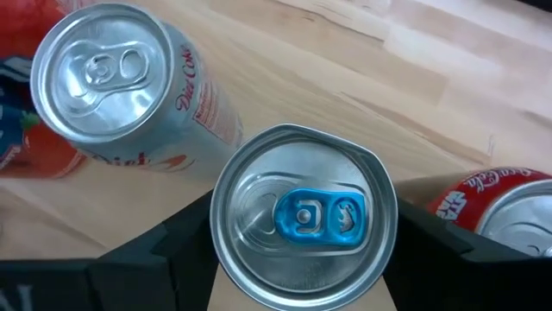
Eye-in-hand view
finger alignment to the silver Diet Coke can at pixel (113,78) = 7 cm left, 5 cm up
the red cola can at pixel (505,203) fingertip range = 7 cm
